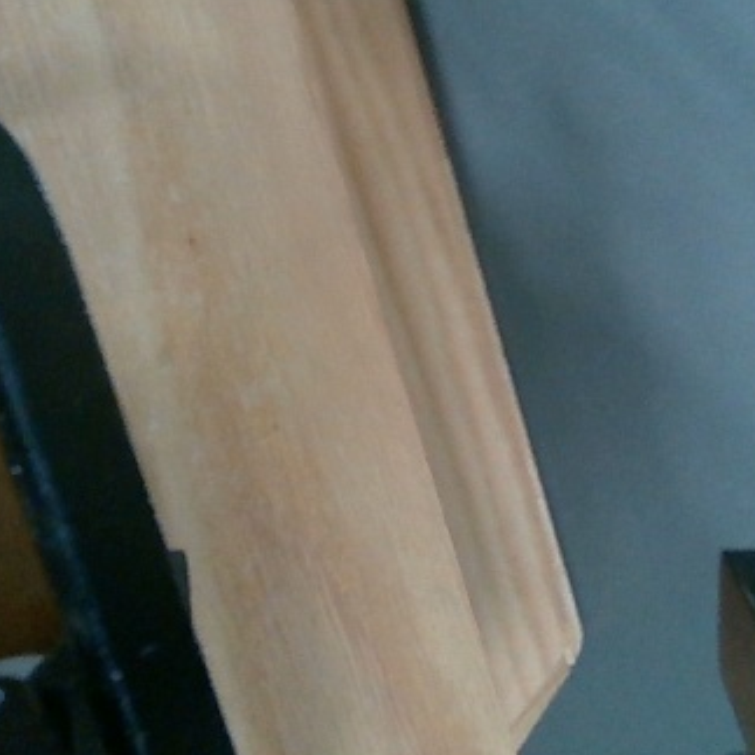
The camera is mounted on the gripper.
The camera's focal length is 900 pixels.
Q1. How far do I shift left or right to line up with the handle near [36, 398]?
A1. Left by 4.4 cm.

